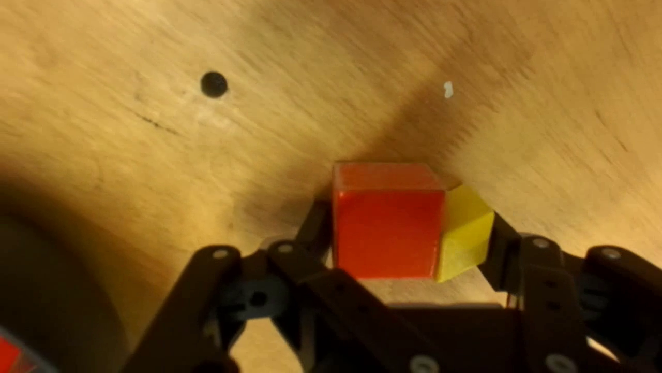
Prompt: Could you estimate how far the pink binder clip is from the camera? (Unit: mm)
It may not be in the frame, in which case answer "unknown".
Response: unknown

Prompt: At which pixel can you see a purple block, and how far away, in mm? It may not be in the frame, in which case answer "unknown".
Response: unknown

